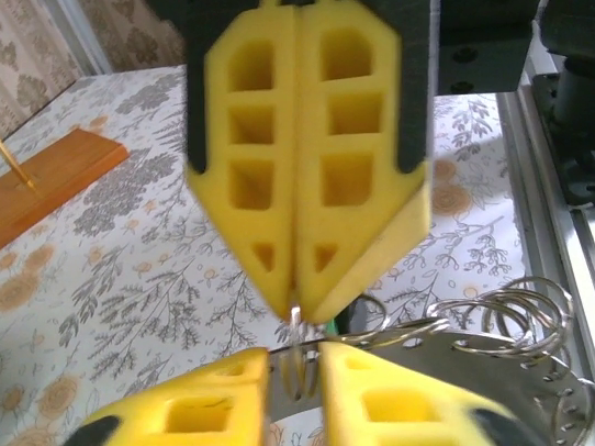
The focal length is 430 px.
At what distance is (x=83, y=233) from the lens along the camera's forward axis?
1.431 feet

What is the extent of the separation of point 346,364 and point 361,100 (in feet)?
0.164

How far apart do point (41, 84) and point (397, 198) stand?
839mm

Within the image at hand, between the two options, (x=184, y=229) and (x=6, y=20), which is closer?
(x=184, y=229)

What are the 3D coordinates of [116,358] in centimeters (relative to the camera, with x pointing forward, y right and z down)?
(31.6, -13.4, 10.1)

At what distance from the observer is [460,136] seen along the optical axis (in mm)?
421

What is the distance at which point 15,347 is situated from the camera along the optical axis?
1.124 feet

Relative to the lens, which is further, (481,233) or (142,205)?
(142,205)

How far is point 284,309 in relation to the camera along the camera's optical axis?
0.085m

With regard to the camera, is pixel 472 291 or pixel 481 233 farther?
pixel 481 233

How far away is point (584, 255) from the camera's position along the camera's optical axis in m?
0.300

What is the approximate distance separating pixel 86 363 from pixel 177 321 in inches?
2.89

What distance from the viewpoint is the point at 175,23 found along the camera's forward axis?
113mm

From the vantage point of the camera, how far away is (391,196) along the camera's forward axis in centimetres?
7.8

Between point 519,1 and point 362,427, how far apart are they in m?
0.104

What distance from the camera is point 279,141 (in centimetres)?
8.4

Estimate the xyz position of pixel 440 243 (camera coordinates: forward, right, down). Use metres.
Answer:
(0.332, 0.110, 0.015)
